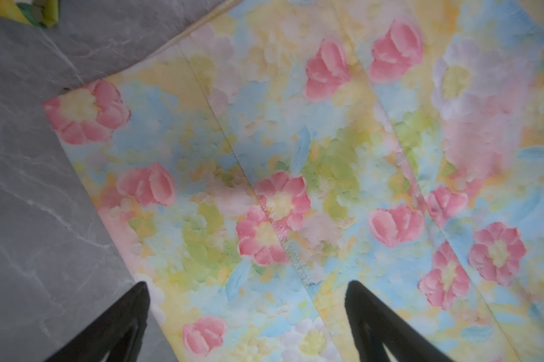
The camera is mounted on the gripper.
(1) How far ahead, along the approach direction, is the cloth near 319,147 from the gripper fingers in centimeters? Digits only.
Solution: 8
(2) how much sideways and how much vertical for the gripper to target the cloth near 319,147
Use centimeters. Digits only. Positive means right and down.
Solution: 5, -4
